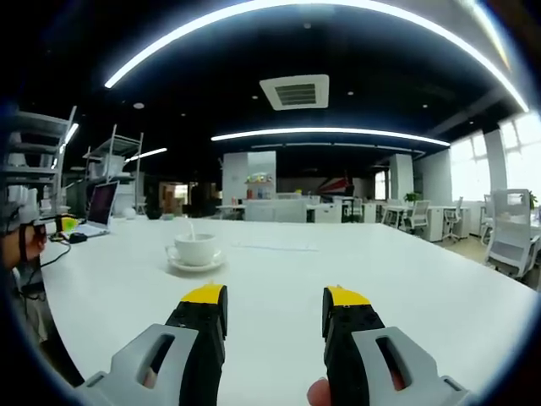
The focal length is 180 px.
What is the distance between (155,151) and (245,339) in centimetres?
601.4

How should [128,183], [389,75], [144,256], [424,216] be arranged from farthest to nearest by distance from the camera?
1. [424,216]
2. [128,183]
3. [389,75]
4. [144,256]

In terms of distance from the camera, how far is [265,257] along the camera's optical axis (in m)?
0.465

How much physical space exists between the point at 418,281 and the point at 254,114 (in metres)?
3.605

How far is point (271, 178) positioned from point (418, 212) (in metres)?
3.406

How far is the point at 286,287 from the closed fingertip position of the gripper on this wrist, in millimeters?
196

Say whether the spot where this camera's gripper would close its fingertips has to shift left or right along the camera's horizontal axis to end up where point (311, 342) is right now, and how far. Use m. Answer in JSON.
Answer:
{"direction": "right", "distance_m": 0.030}

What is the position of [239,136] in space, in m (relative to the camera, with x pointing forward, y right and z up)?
(4.396, -0.917, 1.777)

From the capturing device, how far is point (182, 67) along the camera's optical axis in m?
1.599

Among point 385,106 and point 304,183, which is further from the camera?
point 304,183

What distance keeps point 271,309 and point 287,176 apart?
200.79 inches

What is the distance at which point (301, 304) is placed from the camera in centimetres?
24.0

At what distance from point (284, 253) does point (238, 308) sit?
0.944ft

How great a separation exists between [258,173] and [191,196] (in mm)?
2363

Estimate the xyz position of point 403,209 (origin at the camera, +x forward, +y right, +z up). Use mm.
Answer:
(2989, 2660, -104)

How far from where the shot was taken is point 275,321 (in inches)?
7.78

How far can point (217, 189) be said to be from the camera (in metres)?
5.489

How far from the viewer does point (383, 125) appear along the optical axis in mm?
3164

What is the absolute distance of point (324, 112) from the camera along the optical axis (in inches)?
119.41

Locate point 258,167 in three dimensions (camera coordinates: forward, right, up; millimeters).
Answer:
(4344, -404, 921)

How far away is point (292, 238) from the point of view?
0.696 metres

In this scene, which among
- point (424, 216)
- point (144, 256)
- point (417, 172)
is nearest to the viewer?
point (144, 256)

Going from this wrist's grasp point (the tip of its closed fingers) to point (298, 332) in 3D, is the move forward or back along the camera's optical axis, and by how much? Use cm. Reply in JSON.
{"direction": "forward", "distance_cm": 4.6}

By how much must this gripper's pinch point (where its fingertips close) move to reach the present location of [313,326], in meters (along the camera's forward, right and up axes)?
(0.057, 0.037, -0.099)

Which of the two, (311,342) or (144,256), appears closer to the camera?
(311,342)

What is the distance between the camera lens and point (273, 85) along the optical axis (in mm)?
2065

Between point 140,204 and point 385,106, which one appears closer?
point 385,106
